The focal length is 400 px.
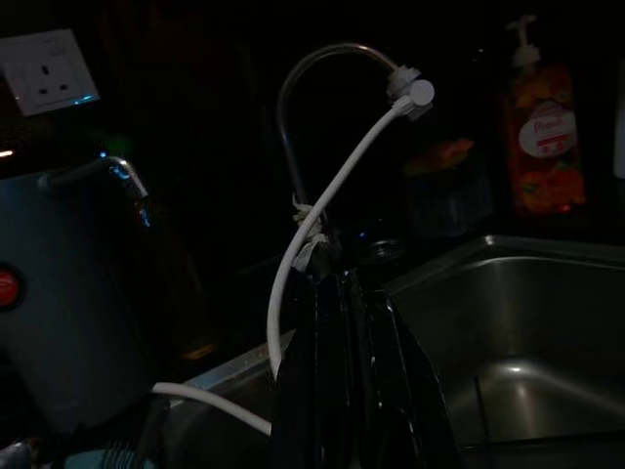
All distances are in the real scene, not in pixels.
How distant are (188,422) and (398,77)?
443 mm

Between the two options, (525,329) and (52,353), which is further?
(525,329)

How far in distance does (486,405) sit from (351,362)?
0.555 metres

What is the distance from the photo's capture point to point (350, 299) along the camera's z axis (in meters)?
0.091

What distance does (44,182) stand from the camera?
0.342m

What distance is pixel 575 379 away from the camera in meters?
0.505

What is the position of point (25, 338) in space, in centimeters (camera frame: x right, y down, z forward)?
(-25.7, 9.6, 35.3)

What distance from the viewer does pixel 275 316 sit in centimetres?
35.3

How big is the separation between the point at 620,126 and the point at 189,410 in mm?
697

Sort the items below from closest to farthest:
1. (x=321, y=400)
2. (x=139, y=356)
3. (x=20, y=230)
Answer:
(x=321, y=400), (x=20, y=230), (x=139, y=356)

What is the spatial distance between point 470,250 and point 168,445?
0.463 metres

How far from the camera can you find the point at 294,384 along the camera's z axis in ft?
0.230

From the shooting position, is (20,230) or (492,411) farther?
(492,411)

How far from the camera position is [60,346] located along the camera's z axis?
359 millimetres

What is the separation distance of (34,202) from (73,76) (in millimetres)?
202

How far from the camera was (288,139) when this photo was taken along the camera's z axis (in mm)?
508

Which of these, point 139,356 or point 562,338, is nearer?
point 139,356

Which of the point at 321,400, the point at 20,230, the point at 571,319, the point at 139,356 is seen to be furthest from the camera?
the point at 571,319

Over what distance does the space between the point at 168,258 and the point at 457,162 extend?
1.378 ft

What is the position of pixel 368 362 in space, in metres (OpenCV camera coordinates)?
(0.010, 0.024, 0.071)

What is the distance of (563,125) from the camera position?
21.63 inches

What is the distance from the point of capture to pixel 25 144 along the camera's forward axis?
44.6 centimetres

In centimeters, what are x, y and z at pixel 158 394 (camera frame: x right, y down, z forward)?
(-16.5, 17.4, 42.1)
